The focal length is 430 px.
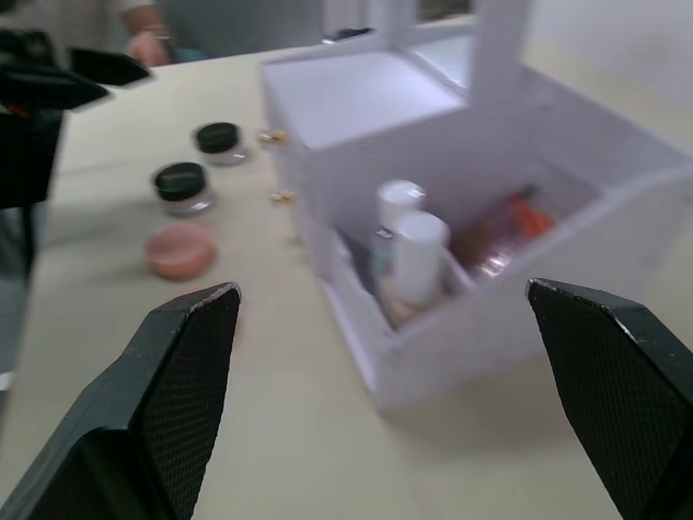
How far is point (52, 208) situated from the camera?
42.4 cm

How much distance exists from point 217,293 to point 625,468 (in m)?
0.079

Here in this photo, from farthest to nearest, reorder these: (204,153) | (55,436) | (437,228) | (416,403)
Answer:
(204,153) > (416,403) > (437,228) > (55,436)

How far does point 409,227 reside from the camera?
21.0 centimetres

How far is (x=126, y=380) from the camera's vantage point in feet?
0.202

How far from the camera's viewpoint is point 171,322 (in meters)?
0.072

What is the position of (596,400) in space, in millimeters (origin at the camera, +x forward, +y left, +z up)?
(77, -45, -25)

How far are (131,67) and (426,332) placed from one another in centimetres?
36.8

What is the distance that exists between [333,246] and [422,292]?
0.086 metres

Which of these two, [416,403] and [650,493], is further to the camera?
[416,403]

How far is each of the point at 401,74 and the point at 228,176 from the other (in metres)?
0.214

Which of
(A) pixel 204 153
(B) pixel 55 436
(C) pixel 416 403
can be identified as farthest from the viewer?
(A) pixel 204 153

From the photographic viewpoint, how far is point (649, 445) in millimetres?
64

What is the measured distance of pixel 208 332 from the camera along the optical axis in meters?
0.082

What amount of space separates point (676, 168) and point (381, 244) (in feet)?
0.512

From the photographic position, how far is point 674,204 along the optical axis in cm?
22.5

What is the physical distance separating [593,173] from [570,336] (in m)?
0.239

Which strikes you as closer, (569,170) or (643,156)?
(643,156)

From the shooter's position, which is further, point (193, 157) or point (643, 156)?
point (193, 157)

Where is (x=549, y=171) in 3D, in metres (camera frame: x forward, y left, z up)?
(0.320, -0.152, 0.067)

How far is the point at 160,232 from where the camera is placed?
37.2 cm

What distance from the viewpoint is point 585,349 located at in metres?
0.081

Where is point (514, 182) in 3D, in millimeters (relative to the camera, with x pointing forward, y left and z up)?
(338, -132, 61)
